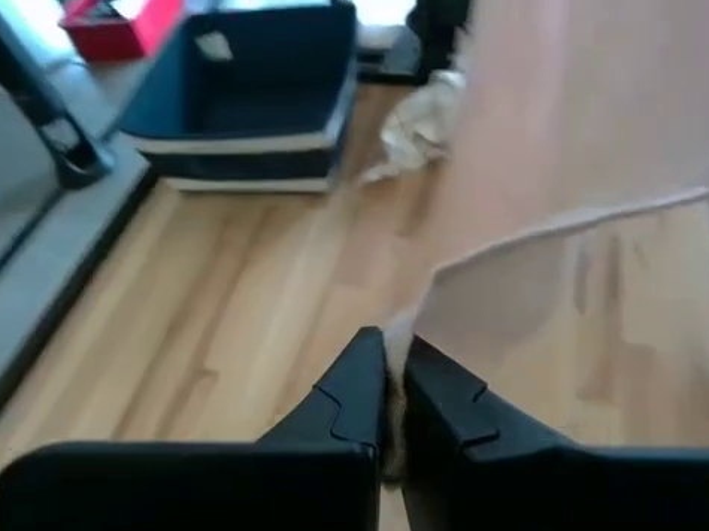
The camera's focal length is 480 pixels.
Input: In this image, is point 260,209 over 40 centimetres away from the camera? (Y/N)
Output: Y
Input: If you measured straight from point 415,202 to point 141,373 with a ruler, what would you get? In cm, please. Roughly is fine. Spell it out.
Output: Forty centimetres
Input: How far is point 212,173 from me, looking through this camera? In cm, please. Roughly is fine. Spell it out.
Output: Sixty-one centimetres
Input: Looking at this photo, what's the depth of point 415,202? In cm, please. Roughly is fine. Spell it out.
Output: Sixty-four centimetres
Input: For this image, determine the depth of point 90,123. In cm, please. Roughly is fine. Spell it out.
Output: Two hundred twelve centimetres
Input: From this vantage point, how far off is point 167,458? In cm, please. Roughly is fine. Spell it out.
Output: Three centimetres
Input: I'd like to know the distance between point 167,458 and point 260,209. In cm, please. Roughly is fine. Spell it out.
Output: Sixty-four centimetres
Input: How far away from the viewer does point 141,373 sit? In cm, please. Roughly is fine. Spell it out.
Output: Fifty-three centimetres
